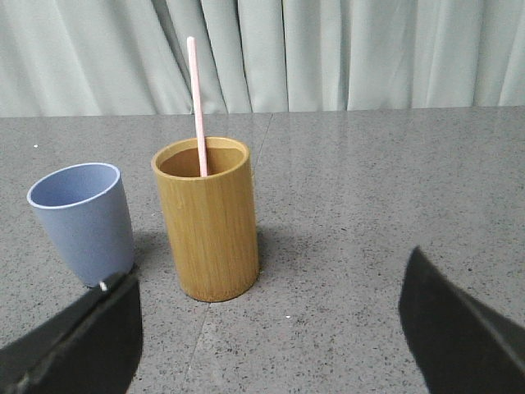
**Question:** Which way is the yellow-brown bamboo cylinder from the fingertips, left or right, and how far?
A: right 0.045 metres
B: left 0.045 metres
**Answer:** B

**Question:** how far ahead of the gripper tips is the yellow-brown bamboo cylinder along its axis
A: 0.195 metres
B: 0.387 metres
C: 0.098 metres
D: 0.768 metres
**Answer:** A

